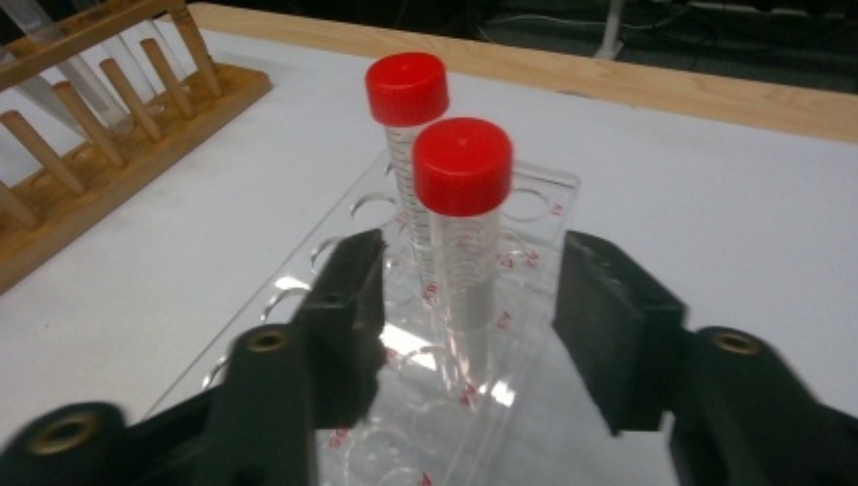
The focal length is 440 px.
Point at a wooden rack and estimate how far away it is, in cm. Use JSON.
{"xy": [55, 205], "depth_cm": 27.3}
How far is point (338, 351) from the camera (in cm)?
7.5
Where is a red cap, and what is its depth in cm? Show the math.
Location: (462, 146)
Edges: (415, 167), (510, 167)
Apparent size = 510 - 415 = 95 px
Actual size ≈ 1.9 cm
Depth = focal length * actual size / apparent size = 440 * 1.9 / 95 = 8.8 cm
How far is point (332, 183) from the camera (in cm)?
28.4
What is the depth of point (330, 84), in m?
0.371
